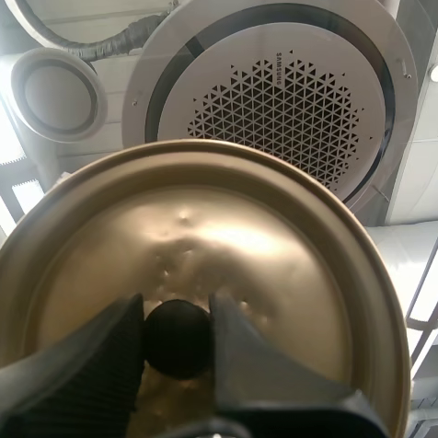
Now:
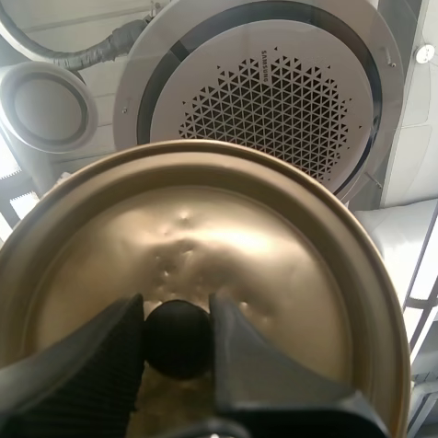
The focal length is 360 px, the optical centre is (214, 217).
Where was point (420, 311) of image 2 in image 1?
[420, 332]
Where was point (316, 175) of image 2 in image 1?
[322, 183]
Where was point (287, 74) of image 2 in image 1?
[301, 79]
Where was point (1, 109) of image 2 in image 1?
[11, 93]
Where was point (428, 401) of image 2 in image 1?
[421, 428]
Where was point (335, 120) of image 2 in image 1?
[346, 129]
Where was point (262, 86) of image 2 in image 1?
[275, 89]
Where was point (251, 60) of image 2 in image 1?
[265, 61]
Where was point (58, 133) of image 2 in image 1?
[66, 123]
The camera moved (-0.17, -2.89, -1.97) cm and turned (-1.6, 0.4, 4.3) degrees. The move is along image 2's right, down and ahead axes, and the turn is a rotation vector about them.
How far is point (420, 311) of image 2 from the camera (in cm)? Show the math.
Same point in image 1: (420, 332)
Lens distortion: small
With the camera's turn undone = (420, 332) rotated by (1.6, -0.4, -4.3) degrees = (423, 305)
Shift in y = 305 − 311 = -6 px, too small to triangulate
Depth by eye ≈ 183.9 cm
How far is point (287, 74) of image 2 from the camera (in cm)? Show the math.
Same point in image 1: (301, 79)
Lens distortion: small
With the camera's turn undone = (301, 79) rotated by (1.6, -0.4, -4.3) degrees = (288, 61)
Shift in y = 61 − 74 = -13 px
Pixels from centre = 61 − 217 = -156 px
Depth = (focal length × move down − pixels from centre × move ahead) / shift = (360 × (-2.89) − (-156) × (-1.97)) / (-13) = (-1040.4 − 307.32) / (-13) = -1347.72 / (-13) = 103.7 cm
